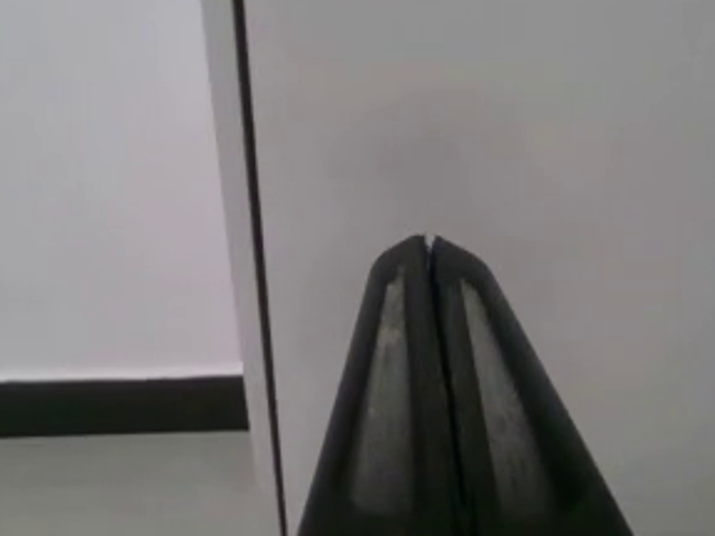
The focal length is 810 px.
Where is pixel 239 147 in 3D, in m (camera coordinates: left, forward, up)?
(0.034, 0.236, 0.035)

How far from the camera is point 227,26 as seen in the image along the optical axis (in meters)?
0.21

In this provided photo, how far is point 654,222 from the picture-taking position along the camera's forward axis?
0.27 m

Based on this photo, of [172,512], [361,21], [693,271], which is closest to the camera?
[361,21]

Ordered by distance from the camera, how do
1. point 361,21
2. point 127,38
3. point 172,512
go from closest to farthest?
point 361,21, point 127,38, point 172,512

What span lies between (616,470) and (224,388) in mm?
385

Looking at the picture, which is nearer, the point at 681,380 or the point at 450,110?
the point at 450,110

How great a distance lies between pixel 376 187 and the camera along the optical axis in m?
0.25

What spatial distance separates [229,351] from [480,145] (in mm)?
444

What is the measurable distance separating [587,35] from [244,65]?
3.70 inches

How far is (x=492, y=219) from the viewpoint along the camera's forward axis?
0.26m

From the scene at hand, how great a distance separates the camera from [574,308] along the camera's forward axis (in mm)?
293

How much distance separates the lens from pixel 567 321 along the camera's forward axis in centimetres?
29.6

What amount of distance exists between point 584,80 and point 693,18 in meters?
0.03

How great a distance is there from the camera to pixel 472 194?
0.26m

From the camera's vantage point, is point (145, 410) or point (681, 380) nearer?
point (681, 380)

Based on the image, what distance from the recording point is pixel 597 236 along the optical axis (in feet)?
0.89

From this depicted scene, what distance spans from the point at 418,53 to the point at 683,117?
86 millimetres

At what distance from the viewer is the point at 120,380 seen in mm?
664

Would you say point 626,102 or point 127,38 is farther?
point 127,38

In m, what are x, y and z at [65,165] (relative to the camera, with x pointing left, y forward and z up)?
(0.193, 0.543, 0.068)

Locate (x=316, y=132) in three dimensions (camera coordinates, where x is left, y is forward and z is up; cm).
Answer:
(1.2, 23.5, 3.9)

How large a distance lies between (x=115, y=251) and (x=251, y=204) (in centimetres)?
36.8
